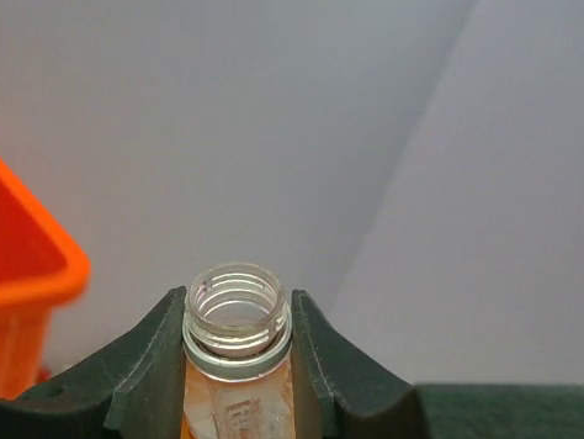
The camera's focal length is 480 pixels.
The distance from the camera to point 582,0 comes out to 715 mm.
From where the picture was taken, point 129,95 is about 590 mm away.
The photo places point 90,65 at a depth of 547 mm.
